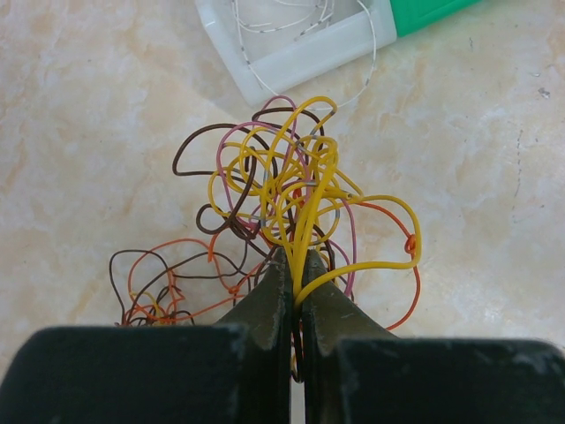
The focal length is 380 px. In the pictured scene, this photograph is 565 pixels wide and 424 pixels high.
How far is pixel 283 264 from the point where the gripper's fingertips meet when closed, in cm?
2.3

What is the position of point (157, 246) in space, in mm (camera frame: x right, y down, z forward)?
(-108, 30, 336)

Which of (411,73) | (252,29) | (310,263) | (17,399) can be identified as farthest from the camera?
(252,29)

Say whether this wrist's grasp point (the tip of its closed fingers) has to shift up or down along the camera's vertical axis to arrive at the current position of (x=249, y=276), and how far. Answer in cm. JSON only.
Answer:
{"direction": "down", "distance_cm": 3.3}

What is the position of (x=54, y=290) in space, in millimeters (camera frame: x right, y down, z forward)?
(-212, 73, 361)

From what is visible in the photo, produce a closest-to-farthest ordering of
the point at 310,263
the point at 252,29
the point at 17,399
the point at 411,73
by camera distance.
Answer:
1. the point at 17,399
2. the point at 310,263
3. the point at 411,73
4. the point at 252,29

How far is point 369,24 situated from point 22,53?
34.5cm

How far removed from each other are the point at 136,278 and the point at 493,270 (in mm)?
292

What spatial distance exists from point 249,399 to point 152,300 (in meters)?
0.318

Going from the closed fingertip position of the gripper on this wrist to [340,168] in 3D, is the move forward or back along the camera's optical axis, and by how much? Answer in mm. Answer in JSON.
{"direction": "forward", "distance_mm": 152}

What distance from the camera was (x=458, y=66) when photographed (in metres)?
0.284

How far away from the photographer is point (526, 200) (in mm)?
267

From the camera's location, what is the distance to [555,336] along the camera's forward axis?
257mm

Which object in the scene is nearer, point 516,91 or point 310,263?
point 310,263

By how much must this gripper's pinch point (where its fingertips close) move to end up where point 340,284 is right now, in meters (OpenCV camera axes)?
(0.039, 0.037, 0.146)

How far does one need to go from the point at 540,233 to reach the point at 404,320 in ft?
0.379

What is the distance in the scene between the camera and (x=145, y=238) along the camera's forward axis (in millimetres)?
341

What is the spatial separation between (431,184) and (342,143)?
0.246 ft

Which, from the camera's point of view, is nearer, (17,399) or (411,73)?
(17,399)

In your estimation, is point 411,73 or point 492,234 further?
point 411,73

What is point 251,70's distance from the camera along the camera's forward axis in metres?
0.277

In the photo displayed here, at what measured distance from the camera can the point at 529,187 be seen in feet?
0.875

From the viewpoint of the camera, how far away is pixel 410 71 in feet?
0.960

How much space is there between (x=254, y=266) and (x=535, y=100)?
9.75 inches

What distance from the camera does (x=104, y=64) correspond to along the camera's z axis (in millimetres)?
364

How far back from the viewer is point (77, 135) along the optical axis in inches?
14.41

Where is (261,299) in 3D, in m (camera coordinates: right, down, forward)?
(-0.005, 0.022, 0.096)
